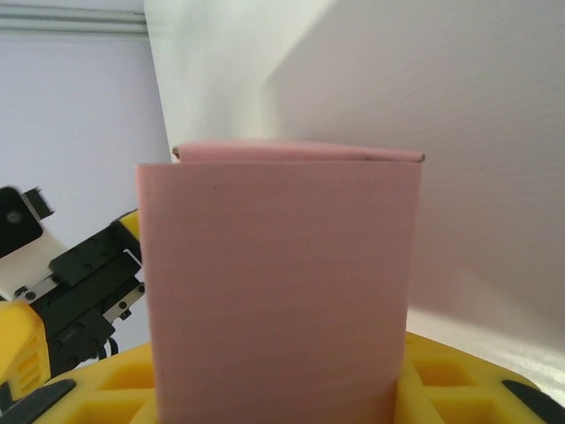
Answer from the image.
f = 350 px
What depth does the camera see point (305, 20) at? It's roughly 16.7cm from the lens.
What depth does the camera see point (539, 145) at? It's roughly 8.5cm from the lens.
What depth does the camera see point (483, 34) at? It's roughly 9.2cm from the lens.
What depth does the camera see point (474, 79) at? It's roughly 9.7cm from the lens.
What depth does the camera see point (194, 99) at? It's roughly 39.3cm from the lens.
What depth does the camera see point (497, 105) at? It's roughly 9.3cm from the lens.
